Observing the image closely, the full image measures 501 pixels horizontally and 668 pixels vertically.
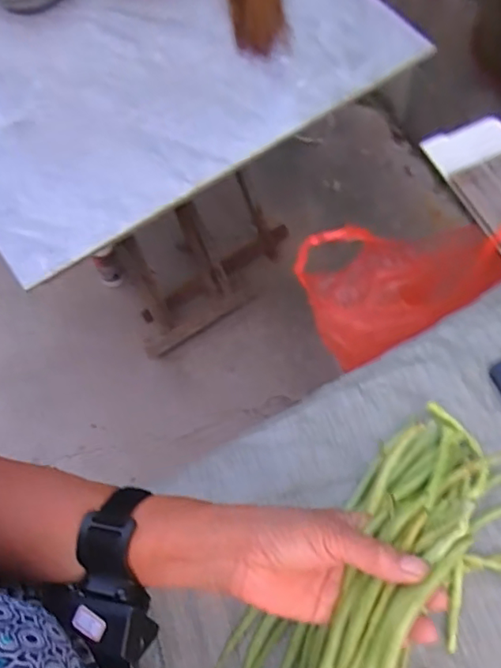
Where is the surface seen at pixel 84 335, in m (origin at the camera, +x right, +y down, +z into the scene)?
(-0.416, 0.019, 1.438)

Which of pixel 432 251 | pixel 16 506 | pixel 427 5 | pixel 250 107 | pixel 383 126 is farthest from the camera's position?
pixel 383 126

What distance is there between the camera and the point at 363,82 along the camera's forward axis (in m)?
1.08

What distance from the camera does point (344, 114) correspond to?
1.64 meters

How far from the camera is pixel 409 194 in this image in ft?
5.43

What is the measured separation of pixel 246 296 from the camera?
1435mm

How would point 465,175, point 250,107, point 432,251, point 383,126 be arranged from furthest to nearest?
point 383,126
point 250,107
point 432,251
point 465,175

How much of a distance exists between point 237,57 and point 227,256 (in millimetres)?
512

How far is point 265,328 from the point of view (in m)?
1.37

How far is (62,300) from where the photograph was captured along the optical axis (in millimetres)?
1556

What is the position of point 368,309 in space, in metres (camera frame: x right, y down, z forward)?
(0.151, -0.022, 0.748)

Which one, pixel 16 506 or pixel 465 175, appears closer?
pixel 16 506

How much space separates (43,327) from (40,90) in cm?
73.4

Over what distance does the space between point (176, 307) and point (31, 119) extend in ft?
1.80

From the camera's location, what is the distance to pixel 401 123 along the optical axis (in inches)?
67.10

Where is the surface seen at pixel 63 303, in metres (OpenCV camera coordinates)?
(-0.497, -0.064, 1.542)

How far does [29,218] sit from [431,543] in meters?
0.83

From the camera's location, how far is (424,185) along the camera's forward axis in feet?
5.42

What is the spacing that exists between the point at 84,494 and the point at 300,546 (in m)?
0.14

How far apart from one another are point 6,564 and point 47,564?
27 millimetres

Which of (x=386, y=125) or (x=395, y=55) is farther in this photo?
(x=386, y=125)

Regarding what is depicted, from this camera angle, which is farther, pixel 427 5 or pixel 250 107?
pixel 427 5

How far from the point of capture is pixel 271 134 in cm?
102.8
